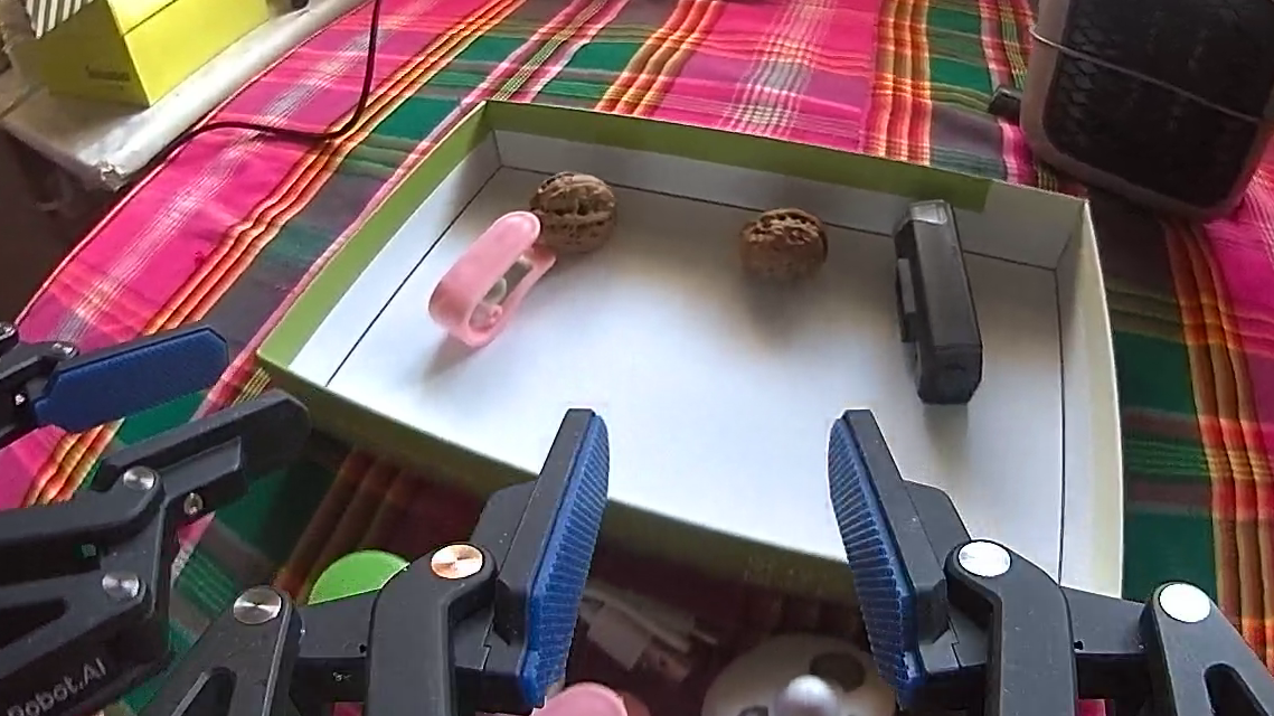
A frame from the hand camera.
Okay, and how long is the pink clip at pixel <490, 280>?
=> 0.047 m
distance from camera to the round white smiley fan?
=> 0.120 m
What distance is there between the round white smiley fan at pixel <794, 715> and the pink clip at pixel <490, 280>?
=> 0.154 m
